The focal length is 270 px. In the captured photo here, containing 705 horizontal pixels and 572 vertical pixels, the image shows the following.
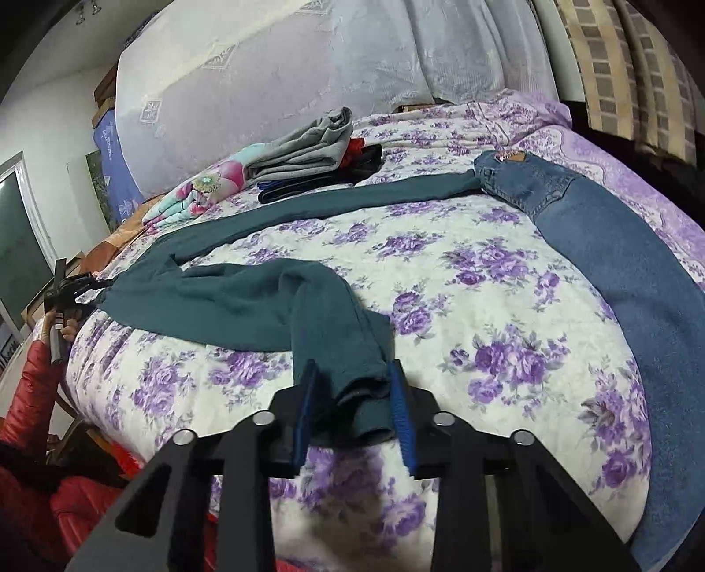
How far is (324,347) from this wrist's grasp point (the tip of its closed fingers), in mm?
28

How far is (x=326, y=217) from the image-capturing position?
0.365 meters

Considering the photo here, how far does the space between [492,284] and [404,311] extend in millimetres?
64

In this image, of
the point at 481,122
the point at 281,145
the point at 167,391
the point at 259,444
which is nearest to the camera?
the point at 259,444

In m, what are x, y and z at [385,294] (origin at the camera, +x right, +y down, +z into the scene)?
(0.022, -0.004, 0.192)

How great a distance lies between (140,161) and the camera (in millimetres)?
938

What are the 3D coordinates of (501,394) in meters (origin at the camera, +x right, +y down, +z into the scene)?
(0.067, 0.043, 0.106)

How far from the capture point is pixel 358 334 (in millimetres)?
153

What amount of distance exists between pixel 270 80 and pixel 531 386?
110.3 cm

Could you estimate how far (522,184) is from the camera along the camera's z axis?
0.215 m

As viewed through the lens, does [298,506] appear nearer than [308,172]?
Yes

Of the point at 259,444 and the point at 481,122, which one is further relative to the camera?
the point at 481,122

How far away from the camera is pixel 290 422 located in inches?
3.05

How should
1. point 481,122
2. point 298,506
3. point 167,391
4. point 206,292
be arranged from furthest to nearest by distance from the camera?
point 481,122
point 206,292
point 167,391
point 298,506

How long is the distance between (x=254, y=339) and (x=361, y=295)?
84 millimetres

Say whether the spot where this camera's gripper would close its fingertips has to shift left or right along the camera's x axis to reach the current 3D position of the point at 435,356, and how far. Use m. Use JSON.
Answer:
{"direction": "right", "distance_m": 0.041}

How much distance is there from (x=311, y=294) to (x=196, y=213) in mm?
656

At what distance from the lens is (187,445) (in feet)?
0.194

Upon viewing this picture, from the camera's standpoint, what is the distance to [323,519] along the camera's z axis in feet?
0.278

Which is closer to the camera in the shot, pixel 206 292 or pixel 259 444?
pixel 259 444

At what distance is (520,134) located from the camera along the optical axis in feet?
1.617

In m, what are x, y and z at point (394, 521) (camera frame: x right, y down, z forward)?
(0.015, 0.085, 0.077)

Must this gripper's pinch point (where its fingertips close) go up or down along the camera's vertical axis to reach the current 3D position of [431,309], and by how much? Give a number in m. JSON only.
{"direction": "up", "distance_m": 0.030}

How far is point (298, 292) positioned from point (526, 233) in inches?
8.27

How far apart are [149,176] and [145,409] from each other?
1.435 metres

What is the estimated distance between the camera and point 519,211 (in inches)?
9.59

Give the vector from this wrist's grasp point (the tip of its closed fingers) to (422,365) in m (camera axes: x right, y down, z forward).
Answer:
(0.034, -0.003, 0.004)
